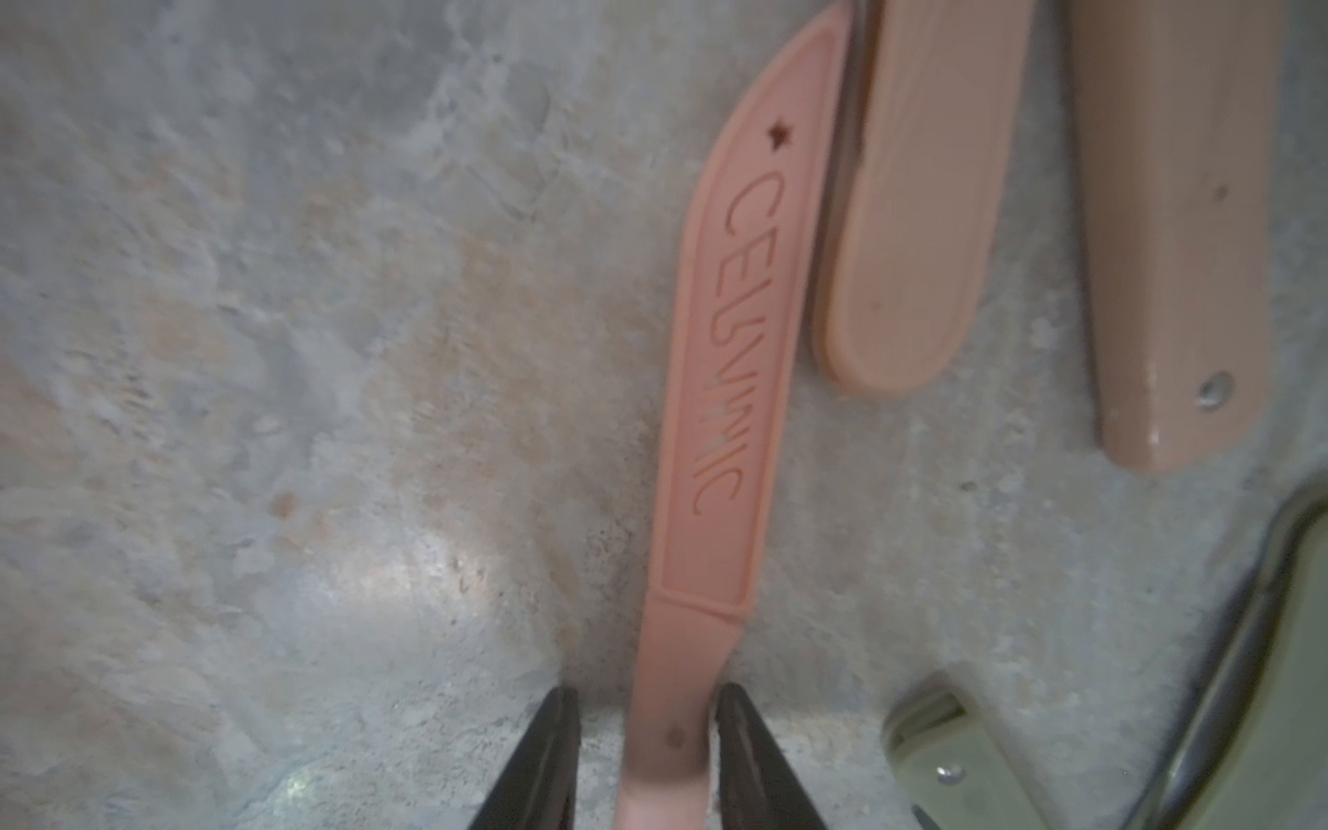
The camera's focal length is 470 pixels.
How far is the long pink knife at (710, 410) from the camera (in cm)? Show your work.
Real size ~ 1.9 cm
Opposite edges: (665, 403), (782, 423)
Size in the image = sqrt((782 - 665)**2 + (423 - 403)**2) = 119 px
Depth = focal length * real size / size in the image = 470 * 1.9 / 119 = 7.5 cm
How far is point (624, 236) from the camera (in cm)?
7.3
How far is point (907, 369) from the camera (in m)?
0.071
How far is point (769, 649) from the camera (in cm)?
9.5
